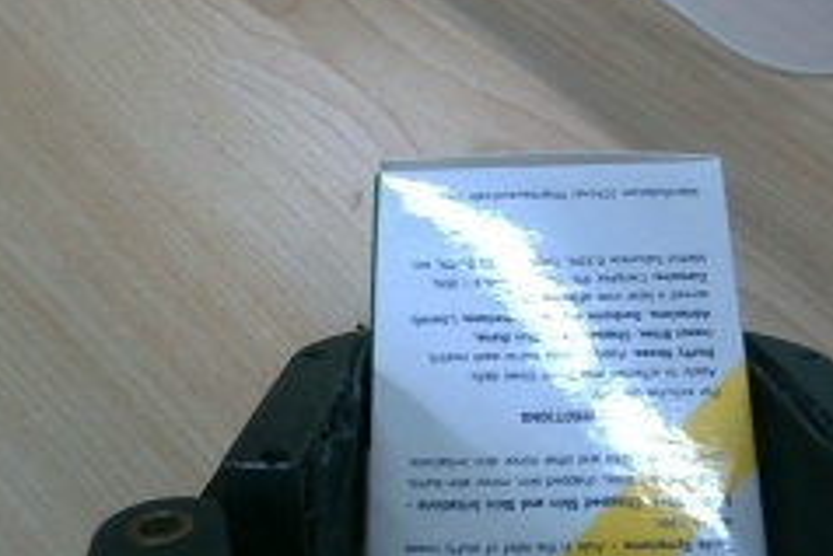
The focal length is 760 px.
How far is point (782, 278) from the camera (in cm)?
14.0
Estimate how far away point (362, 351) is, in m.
0.091
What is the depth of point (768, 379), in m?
0.086
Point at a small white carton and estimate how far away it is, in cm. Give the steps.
Position in the image: (565, 533)
Edge pixels: (372, 416), (750, 416)
Size in pixels = 750 - 372 = 378 px
Real size ≈ 4.2 cm
Depth = focal length × real size / size in pixels = 760 × 4.2 / 378 = 8.4 cm
